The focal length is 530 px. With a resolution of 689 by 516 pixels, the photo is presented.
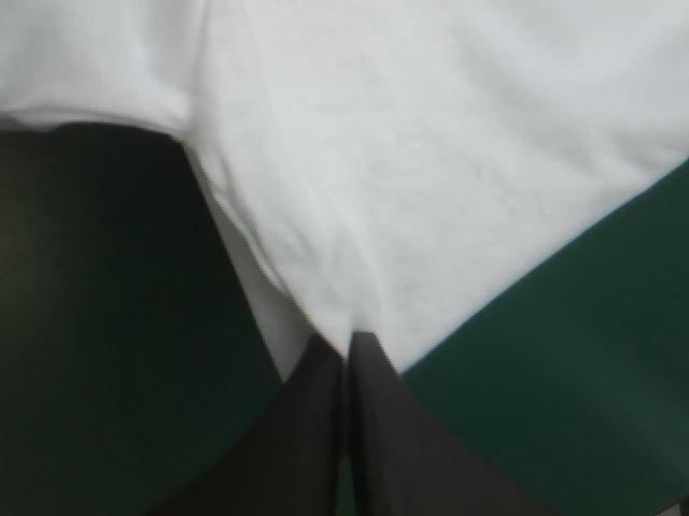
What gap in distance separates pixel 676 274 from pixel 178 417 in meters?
0.197

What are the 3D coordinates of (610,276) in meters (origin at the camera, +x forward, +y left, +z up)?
(0.206, -0.104, -0.017)

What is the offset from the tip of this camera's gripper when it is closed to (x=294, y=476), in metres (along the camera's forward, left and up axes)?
(-0.054, 0.007, 0.001)

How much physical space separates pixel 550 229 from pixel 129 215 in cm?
13.5

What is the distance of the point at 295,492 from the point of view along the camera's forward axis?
62 mm

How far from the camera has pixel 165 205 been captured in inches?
6.00

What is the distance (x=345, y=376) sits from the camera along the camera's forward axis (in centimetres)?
10.6

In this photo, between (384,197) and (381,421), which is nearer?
(381,421)

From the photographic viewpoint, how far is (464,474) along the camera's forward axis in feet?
0.217

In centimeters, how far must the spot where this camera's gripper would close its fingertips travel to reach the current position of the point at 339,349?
1.6

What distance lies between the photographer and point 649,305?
8.52 inches

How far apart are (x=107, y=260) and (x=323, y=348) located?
80mm

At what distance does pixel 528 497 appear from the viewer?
61 millimetres

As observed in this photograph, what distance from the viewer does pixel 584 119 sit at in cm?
17.7

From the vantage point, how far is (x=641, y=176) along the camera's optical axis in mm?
191

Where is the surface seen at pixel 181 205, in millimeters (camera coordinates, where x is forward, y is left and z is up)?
(153, 46, 7)

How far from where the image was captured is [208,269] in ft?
0.529

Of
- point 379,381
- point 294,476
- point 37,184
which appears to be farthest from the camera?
point 37,184

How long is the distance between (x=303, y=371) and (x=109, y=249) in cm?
8.3

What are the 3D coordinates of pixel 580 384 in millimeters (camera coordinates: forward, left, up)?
(217, -97, -62)

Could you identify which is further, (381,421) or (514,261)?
(514,261)

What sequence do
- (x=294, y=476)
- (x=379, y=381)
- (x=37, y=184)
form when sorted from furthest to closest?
(x=37, y=184), (x=379, y=381), (x=294, y=476)

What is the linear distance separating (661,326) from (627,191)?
0.069 m

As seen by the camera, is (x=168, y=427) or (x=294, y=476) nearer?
(x=294, y=476)

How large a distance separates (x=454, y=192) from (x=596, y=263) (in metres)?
0.073

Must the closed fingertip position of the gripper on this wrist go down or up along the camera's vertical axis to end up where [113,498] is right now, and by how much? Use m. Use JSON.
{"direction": "down", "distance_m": 0.056}

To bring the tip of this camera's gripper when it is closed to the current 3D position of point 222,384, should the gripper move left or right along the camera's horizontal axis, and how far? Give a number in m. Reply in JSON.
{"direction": "left", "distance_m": 0.040}
